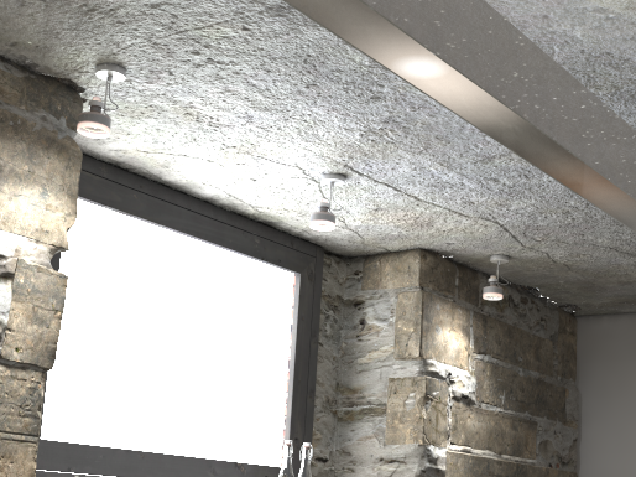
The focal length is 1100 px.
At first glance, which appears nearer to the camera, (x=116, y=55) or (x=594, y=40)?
(x=594, y=40)

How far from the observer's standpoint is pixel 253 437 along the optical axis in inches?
149

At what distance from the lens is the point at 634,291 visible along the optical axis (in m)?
4.53

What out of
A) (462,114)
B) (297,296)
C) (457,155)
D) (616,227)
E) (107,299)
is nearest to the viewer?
(462,114)

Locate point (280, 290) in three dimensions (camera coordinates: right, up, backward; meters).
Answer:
(-0.13, -0.19, -3.98)

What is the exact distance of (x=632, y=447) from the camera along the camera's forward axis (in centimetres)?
477

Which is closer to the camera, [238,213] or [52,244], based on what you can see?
[52,244]

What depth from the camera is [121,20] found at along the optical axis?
7.98 ft

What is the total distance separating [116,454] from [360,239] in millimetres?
1244

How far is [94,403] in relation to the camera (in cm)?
326

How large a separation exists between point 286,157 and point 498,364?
1624mm

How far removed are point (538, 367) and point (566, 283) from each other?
434 mm

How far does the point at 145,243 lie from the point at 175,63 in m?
0.98

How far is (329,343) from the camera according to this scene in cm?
414

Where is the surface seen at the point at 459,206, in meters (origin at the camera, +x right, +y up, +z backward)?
(0.46, 0.10, -3.54)

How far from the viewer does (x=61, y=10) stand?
7.91 ft

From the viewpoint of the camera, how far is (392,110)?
2807 mm

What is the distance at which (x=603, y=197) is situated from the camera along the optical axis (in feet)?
5.51

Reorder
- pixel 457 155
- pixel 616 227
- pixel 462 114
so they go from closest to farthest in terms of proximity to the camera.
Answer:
pixel 462 114 < pixel 457 155 < pixel 616 227

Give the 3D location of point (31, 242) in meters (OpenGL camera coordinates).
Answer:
(-0.67, -0.01, -2.67)

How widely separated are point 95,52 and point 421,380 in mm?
1869

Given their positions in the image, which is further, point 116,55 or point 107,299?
point 107,299

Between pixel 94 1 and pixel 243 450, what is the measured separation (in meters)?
1.83
